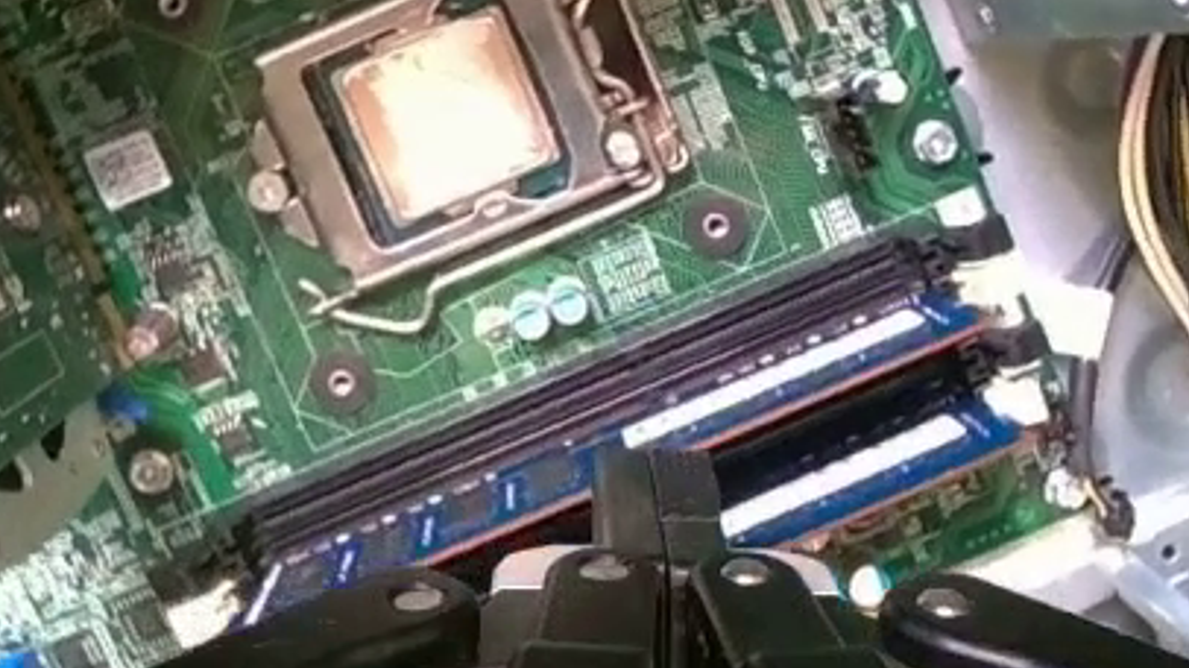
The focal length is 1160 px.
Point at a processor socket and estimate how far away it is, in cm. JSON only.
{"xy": [481, 115], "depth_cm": 20.6}
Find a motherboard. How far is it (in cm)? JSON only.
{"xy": [364, 80], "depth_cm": 20.4}
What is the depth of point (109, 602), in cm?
21.6
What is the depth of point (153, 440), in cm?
21.4
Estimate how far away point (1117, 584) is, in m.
0.222
